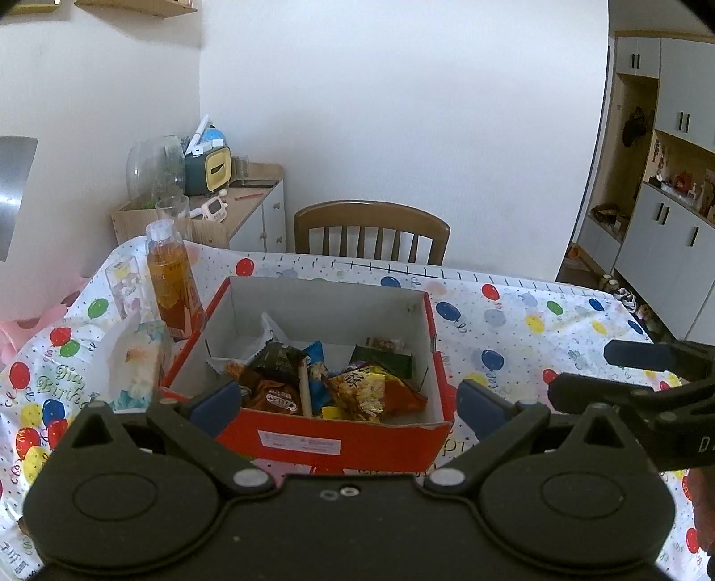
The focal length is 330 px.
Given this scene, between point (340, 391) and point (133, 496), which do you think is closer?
point (133, 496)

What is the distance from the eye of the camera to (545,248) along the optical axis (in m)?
1.312

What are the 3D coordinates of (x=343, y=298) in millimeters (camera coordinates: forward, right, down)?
(450, -10, -8)

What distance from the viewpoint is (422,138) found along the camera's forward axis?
3.608 feet

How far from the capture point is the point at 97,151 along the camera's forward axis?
565mm

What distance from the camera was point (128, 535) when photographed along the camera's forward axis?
1.45 inches

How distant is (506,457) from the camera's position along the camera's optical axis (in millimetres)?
67

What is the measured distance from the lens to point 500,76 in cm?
91.8

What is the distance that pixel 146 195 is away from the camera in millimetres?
703

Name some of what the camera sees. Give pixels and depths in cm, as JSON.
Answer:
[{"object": "red box", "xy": [340, 440], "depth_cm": 29.0}]

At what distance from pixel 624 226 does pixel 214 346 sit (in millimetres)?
2986

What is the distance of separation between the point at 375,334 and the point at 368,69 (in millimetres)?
992

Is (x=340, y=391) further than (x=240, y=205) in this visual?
No

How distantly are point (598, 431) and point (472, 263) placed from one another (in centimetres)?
141.0

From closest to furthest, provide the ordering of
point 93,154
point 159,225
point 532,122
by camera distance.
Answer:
point 159,225 → point 93,154 → point 532,122

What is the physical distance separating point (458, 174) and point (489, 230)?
27.8 centimetres

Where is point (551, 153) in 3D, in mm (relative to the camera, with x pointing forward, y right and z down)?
(1062, 805, -608)

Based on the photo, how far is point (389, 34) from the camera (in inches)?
34.32
